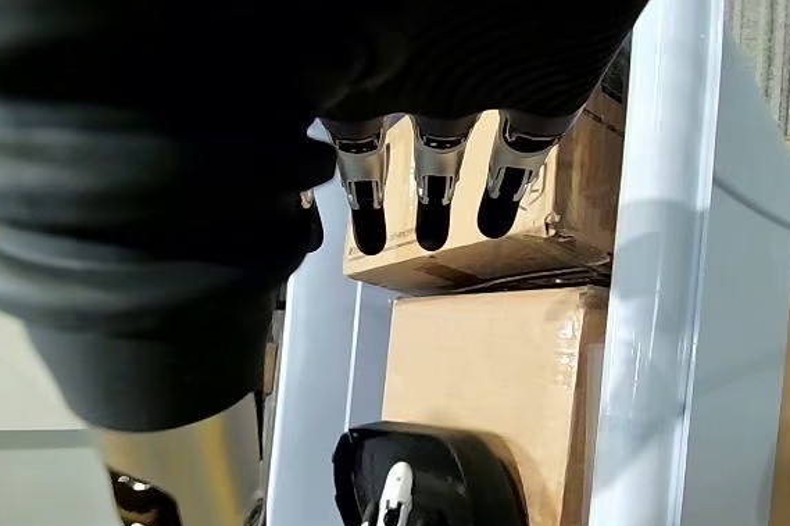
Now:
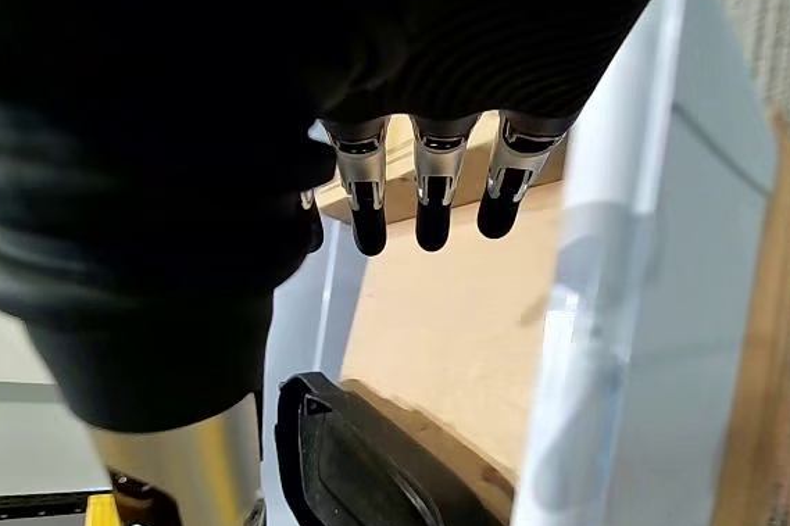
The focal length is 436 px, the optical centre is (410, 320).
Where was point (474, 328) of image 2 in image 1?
[508, 386]
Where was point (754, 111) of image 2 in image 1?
[778, 149]
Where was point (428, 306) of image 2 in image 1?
[457, 361]
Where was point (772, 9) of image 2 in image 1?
[780, 28]
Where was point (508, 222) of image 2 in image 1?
on the gripper
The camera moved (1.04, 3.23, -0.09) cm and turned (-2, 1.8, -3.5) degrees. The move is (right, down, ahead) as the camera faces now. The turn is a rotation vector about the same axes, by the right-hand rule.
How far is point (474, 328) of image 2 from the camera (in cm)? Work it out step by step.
In image 1: (508, 386)
Lens distortion: small
Without the rotation = (508, 386) rotated by (2, -1.8, 3.5) degrees = (490, 376)
Disparity in y = 376 - 328 = 48 px
Pixels from centre = 376 - 320 = 56 px
Depth = (focal length × move down - pixels from centre × move ahead) / disparity = (436 × 3.23 - 56 × (-0.09)) / 48 = (1408.28 - (-5.04)) / 48 = 1413.32 / 48 = 29.4 cm
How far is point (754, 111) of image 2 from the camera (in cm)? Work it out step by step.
In image 1: (778, 149)
Lens distortion: small
Without the rotation = (778, 149) rotated by (2, -1.8, 3.5) degrees = (770, 158)
Disparity in y = 158 - 111 = 47 px
Pixels from centre = 158 - 320 = -162 px
Depth = (focal length × move down - pixels from centre × move ahead) / disparity = (436 × 3.23 - (-162) × (-0.09)) / 47 = (1408.28 - 14.58) / 47 = 1393.7 / 47 = 29.7 cm
